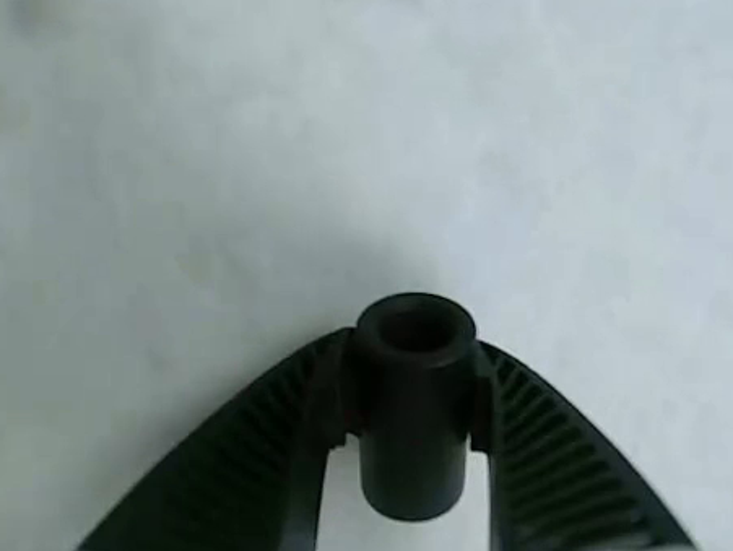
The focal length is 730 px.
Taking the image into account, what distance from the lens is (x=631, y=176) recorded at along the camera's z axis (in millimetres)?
135

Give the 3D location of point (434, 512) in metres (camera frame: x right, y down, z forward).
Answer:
(0.012, 0.042, 0.132)

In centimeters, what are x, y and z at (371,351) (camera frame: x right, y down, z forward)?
(0.1, 1.2, 11.6)

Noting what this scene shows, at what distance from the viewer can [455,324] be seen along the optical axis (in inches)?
4.77

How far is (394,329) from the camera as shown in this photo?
125 millimetres

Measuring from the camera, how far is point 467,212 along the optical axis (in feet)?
0.45

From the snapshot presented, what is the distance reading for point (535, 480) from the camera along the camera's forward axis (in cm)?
9.4

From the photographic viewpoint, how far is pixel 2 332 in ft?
0.45

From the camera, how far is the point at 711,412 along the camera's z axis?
5.35 inches

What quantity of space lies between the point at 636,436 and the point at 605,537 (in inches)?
2.29

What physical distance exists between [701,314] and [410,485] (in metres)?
0.06

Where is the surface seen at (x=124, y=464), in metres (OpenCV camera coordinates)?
(-0.043, 0.034, 0.137)

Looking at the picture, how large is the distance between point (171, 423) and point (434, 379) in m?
0.05

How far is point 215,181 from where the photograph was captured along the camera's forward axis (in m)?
0.14

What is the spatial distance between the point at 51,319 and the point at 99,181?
0.085ft

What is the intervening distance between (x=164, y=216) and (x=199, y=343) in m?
0.02

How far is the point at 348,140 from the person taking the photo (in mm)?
135

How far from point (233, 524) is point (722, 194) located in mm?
106
